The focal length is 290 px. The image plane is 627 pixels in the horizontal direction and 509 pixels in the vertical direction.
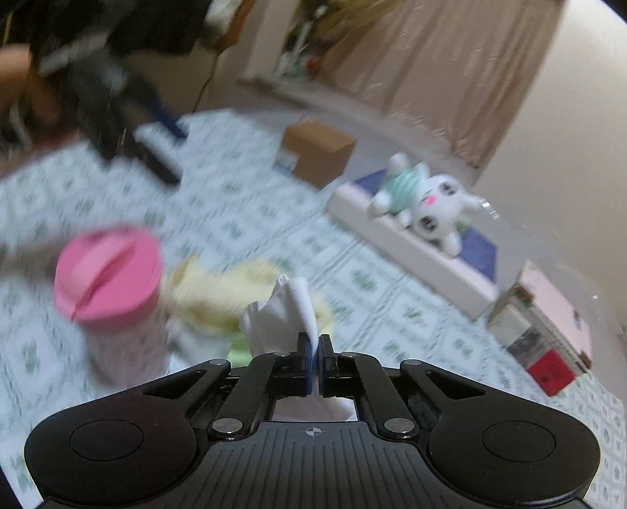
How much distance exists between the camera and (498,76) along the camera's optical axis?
48.86 inches

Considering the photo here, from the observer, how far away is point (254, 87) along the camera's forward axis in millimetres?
1445

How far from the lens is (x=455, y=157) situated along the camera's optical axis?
1.613m

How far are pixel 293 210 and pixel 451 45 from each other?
6.092ft

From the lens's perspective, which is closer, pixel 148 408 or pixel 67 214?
pixel 148 408

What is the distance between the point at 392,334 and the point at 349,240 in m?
0.192

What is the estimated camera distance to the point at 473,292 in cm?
44.7

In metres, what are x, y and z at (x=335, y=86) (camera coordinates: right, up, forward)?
(0.177, 1.408, 1.914)

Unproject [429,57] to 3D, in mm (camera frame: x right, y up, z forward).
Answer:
(780, 1430, 1456)

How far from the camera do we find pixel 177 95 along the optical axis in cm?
127.8

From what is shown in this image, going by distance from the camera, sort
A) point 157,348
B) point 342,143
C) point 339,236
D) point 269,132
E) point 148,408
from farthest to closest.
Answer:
point 269,132 > point 342,143 > point 339,236 > point 157,348 > point 148,408

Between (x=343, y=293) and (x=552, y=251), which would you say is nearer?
(x=343, y=293)

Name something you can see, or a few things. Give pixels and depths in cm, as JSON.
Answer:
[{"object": "white cloth", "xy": [282, 313], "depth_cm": 14.9}, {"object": "pink-lidded cup", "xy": [106, 269], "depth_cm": 16.0}]

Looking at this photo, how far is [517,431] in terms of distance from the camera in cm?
4.5

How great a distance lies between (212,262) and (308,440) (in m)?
0.352

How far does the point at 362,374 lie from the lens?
0.085 m

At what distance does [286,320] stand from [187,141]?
1.978 feet

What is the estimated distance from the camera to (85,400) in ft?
0.653
